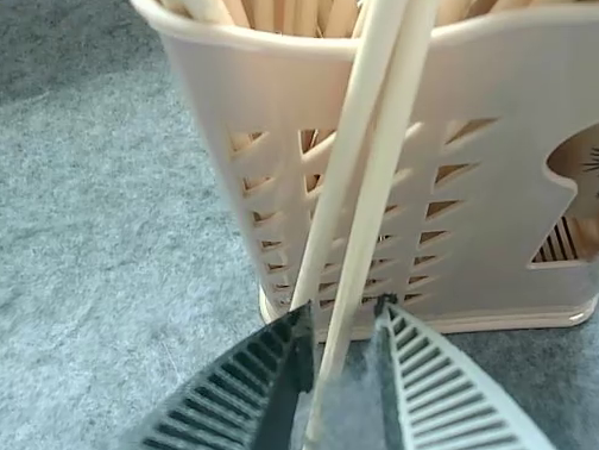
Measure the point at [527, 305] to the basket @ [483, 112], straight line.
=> 124 mm
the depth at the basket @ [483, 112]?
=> 106 mm
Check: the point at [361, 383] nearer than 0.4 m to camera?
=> yep
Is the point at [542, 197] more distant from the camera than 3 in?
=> yep
